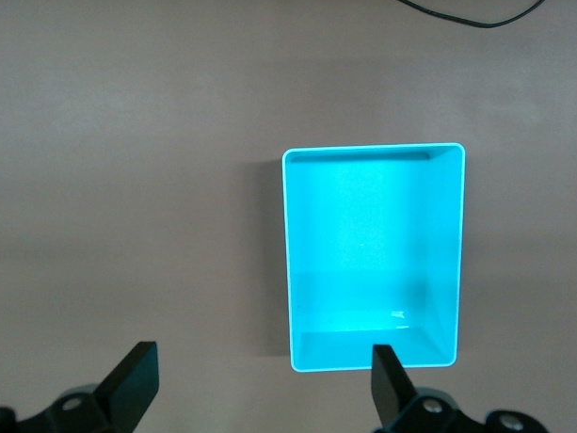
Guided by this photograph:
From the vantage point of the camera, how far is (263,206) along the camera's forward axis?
589 mm

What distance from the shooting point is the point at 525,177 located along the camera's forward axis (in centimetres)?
57.5

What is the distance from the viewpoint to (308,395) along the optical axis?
647 mm

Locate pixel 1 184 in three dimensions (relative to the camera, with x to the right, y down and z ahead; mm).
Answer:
(-463, -52, 587)

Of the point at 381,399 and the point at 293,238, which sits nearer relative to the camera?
the point at 381,399

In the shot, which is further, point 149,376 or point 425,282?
point 425,282

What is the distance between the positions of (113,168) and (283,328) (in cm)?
38.4

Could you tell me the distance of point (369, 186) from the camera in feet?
1.910

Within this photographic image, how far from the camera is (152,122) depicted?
1.863 ft

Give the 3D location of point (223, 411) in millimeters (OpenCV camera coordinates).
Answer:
(-117, 354, 655)

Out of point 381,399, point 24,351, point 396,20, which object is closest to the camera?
point 381,399

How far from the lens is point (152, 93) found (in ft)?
1.838

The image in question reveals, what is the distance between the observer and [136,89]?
1.835 ft

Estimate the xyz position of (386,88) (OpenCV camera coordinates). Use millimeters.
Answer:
(150, -196, 554)

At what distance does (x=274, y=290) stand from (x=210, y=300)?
0.110m

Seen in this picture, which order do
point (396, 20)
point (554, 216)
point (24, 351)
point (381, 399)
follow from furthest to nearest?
point (24, 351)
point (554, 216)
point (396, 20)
point (381, 399)

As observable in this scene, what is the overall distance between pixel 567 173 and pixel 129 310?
0.755m

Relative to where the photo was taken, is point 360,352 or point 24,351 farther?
point 24,351

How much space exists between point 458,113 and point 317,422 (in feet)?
1.911

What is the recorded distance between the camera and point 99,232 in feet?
1.966

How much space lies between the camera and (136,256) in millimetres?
606

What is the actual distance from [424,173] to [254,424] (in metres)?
0.532

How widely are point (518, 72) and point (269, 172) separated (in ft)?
1.345
